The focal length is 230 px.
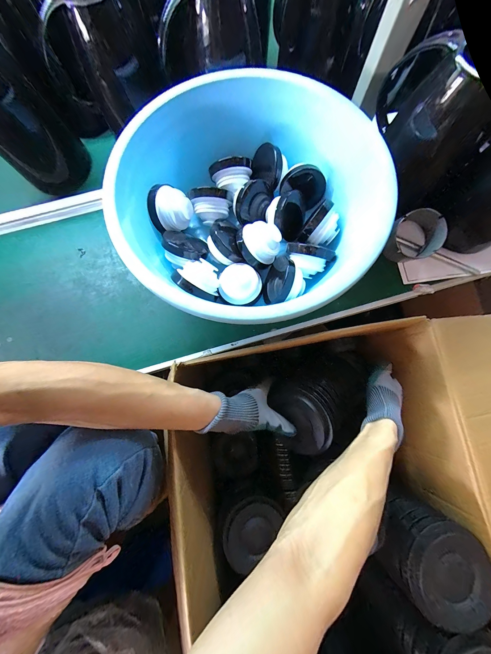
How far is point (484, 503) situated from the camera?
1.086ft

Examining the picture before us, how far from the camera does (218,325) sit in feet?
1.285

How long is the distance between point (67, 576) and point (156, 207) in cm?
46.9

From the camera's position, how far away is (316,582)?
0.189 meters

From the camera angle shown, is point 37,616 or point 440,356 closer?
point 37,616

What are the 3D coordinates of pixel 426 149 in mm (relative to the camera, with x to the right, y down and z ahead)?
(249, -245, 315)

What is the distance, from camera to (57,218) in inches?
17.38

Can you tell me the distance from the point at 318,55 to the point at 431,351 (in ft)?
1.925

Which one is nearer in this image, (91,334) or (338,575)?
(338,575)

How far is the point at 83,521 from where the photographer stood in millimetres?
238

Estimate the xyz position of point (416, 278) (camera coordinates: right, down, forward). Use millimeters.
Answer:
(303, -86, 405)

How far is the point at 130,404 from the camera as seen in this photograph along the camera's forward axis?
9.70 inches

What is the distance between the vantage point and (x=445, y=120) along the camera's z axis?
0.947 feet

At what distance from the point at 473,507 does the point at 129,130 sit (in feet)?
2.379

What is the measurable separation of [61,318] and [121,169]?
0.274m

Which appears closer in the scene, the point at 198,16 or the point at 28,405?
the point at 28,405

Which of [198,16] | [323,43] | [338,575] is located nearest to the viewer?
[338,575]

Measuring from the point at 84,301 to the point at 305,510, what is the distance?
45.9 cm

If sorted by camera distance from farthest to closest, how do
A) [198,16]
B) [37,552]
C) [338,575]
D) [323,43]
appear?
[323,43], [198,16], [37,552], [338,575]

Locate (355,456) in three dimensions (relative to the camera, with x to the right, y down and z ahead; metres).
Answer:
(0.142, 0.167, 0.297)

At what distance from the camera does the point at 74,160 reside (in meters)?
0.550

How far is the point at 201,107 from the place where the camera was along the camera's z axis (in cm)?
35.5

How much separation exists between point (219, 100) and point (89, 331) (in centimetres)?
42.8
